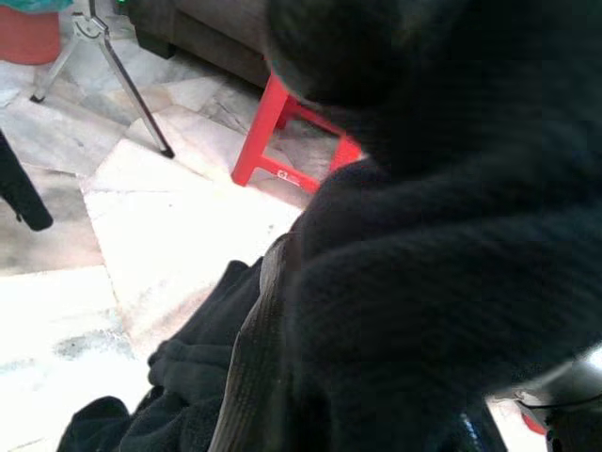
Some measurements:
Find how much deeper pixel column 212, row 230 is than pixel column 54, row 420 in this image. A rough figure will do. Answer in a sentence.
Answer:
The additional distance from the camera to pixel column 212, row 230, beyond pixel column 54, row 420, is 32 centimeters.
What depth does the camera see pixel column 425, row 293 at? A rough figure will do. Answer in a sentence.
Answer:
The distance between the lens and pixel column 425, row 293 is 6 centimeters.
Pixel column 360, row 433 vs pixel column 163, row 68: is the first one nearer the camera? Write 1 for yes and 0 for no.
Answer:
1
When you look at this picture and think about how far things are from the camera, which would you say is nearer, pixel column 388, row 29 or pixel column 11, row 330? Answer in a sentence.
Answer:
In this photo, of pixel column 388, row 29 and pixel column 11, row 330, the one closer to the camera is pixel column 388, row 29.
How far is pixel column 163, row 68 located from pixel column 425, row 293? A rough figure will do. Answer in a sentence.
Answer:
Pixel column 163, row 68 and pixel column 425, row 293 sit about 146 centimeters from each other.
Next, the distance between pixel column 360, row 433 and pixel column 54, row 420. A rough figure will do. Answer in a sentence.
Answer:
The vector from pixel column 360, row 433 to pixel column 54, row 420 has a length of 80 centimeters.
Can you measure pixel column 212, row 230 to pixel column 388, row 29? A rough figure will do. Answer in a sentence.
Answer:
Between pixel column 212, row 230 and pixel column 388, row 29, the distance is 95 centimeters.
